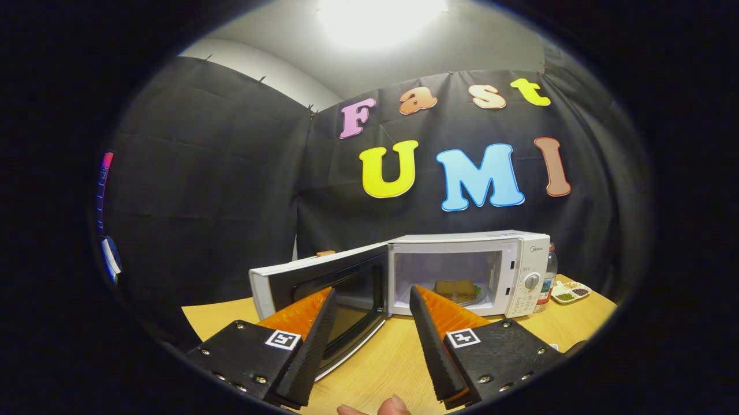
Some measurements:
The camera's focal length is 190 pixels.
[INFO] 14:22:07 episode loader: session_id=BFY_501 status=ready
### does the white microwave located at (519,253) sit further than 5 inches away from the lens
True or false?
true

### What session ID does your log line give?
The log line gives the session ID as BFY_501.

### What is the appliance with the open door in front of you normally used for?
It is a microwave, normally used for heating food.

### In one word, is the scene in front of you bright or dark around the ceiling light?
Bright

### I'd like the distance from the camera to the point at (282,163). In inches, please. Just the number.
39.4

### Check which of the point at (321,95) and the point at (220,229) is farther from the camera.
point at (321,95)

### Which is nearer in depth, the point at (406,242) or the point at (506,183)?
point at (406,242)

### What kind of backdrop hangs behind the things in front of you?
A black cloth backdrop hangs behind them, with big colourful letters on it.

